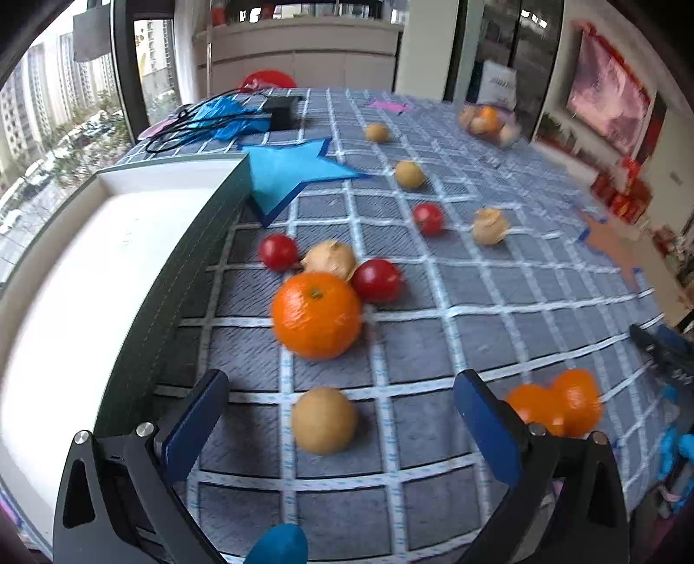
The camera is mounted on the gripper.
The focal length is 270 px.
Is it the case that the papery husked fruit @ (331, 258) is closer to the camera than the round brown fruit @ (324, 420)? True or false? false
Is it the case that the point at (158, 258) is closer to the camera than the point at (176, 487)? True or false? false
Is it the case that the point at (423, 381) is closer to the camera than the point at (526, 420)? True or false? false
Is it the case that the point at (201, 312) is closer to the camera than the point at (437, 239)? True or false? true
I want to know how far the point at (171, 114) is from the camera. Its depth is about 42.6 centimetres.
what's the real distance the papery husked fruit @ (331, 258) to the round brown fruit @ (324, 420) Roughly 7.5 centimetres.
